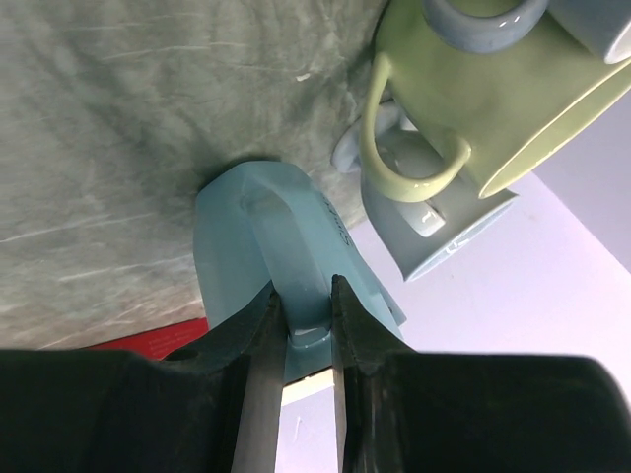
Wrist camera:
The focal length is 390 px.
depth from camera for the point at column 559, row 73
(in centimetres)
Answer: 13.0 centimetres
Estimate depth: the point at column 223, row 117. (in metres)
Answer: 0.169 metres
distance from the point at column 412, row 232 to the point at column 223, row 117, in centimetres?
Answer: 11.4 centimetres
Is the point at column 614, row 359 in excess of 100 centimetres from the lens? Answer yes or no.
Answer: No
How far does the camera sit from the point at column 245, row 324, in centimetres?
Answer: 9.3 centimetres
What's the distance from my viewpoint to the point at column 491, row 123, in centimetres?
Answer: 14.7 centimetres
